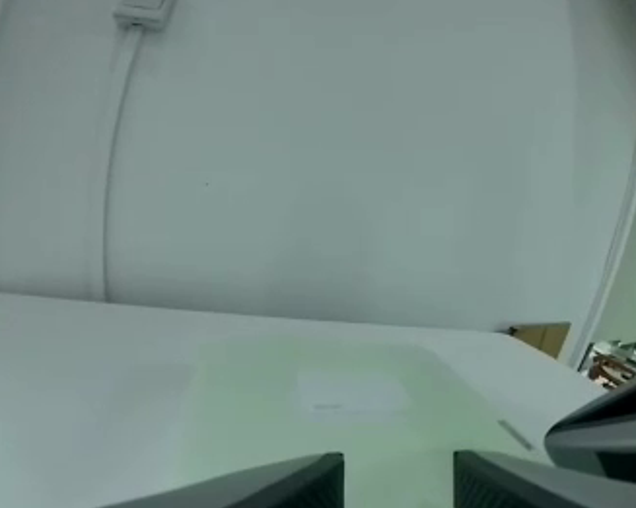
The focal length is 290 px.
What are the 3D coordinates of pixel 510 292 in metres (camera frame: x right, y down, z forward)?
(0.629, 0.113, 0.819)

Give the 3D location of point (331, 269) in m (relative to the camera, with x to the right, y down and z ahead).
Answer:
(0.028, 0.032, 0.617)

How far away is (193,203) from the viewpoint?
524mm

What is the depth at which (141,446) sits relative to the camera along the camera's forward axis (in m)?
0.209

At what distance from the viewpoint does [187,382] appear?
30.9 centimetres

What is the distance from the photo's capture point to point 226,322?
478 millimetres

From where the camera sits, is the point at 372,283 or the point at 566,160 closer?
the point at 372,283

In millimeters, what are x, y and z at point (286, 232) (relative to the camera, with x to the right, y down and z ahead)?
(-60, -41, 579)

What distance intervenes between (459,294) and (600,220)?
3.018ft

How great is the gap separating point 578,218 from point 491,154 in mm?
604

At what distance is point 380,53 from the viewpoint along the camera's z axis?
551 millimetres

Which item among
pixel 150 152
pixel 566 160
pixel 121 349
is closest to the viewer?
pixel 121 349

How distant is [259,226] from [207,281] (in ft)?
0.459

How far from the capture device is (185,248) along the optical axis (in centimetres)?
53.2

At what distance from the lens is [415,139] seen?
2.013ft

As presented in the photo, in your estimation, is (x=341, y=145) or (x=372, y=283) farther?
(x=372, y=283)

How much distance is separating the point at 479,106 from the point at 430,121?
0.540ft

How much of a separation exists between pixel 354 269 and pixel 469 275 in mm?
360

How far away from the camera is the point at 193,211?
0.526 metres

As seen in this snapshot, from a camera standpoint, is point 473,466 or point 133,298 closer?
point 473,466

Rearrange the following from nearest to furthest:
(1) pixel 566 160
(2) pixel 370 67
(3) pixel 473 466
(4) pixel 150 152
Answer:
(3) pixel 473 466
(4) pixel 150 152
(2) pixel 370 67
(1) pixel 566 160

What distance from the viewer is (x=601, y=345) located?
4.929 feet

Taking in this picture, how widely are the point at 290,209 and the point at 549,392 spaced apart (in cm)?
57.3
